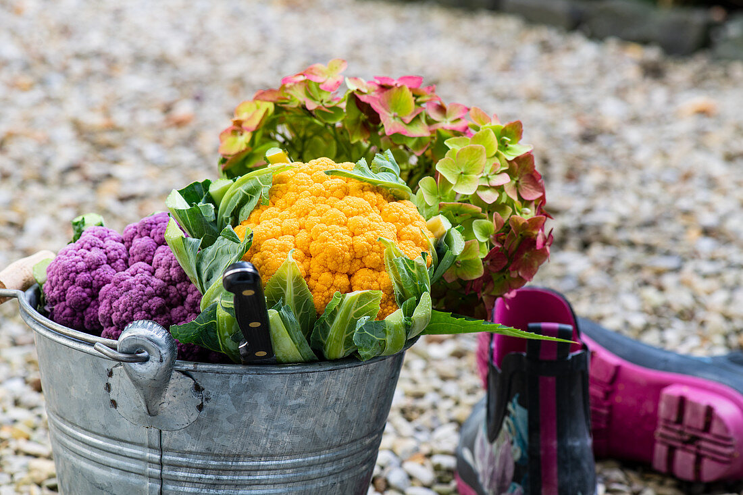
* **width across the orange cauliflower at (333, 231):** 143 mm
* **true width of the knife with black handle at (250, 312):** 22 mm
* **the pink rubber boot at (530, 418) span across:** 108 mm
* **estimated width of the purple cauliflower florets at (123, 283):** 121 mm
* **the purple cauliflower at (150, 286) distance to camera:** 826 mm
* **Distance (the pink rubber boot at (530, 418), the orange cauliflower at (333, 231)):** 296 mm
